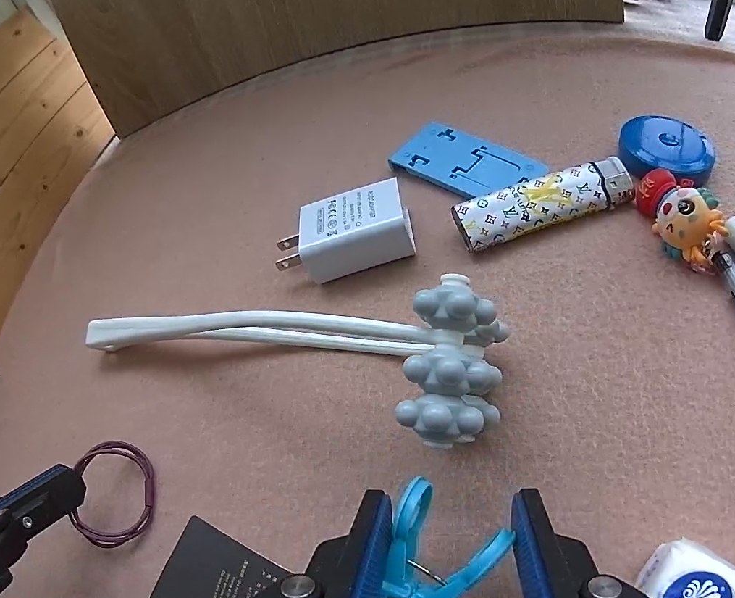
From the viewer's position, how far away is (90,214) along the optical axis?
381 mm

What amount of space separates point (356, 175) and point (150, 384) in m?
0.154

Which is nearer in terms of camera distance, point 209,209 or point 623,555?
point 623,555

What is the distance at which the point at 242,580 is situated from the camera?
0.140m

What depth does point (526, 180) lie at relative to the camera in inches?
7.12

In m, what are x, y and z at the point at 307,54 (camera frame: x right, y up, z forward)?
(-0.066, 0.234, 0.379)

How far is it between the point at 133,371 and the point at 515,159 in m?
0.227

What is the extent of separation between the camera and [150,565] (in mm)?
158

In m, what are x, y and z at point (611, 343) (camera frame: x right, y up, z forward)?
(0.086, -0.014, 0.142)

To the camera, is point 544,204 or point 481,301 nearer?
point 481,301

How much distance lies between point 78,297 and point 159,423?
175 mm

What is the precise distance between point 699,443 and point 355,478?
0.121 metres

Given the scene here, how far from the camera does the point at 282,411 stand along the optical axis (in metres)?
0.175

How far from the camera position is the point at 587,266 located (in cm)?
16.3

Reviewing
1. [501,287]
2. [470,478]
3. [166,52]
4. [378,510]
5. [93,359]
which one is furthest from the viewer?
[166,52]

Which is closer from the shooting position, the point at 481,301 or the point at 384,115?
the point at 481,301

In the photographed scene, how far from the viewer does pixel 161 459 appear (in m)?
0.186

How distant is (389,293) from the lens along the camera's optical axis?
0.188 metres

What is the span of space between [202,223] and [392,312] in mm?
159

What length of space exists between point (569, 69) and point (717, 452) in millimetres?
248

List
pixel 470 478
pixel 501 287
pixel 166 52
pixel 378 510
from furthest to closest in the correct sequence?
pixel 166 52 > pixel 501 287 > pixel 470 478 > pixel 378 510

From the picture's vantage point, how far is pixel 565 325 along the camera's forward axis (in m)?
0.153

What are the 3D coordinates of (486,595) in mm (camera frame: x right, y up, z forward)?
(34, -90, 111)
